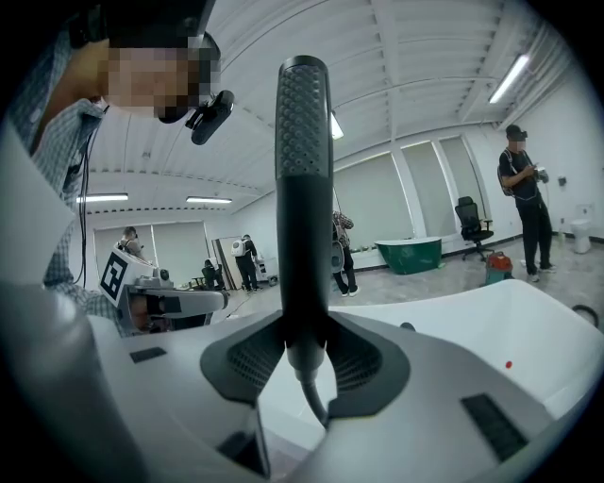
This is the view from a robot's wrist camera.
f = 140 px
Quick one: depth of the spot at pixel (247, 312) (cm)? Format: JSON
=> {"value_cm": 268.3}
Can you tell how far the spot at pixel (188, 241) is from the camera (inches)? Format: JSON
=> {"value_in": 162.3}
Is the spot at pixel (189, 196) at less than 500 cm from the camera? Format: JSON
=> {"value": true}
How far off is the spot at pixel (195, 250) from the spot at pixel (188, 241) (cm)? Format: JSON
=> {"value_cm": 42.3}
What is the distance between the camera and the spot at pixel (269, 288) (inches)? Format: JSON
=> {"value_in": 161.7}
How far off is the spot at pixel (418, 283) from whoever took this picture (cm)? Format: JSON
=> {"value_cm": 199.1}
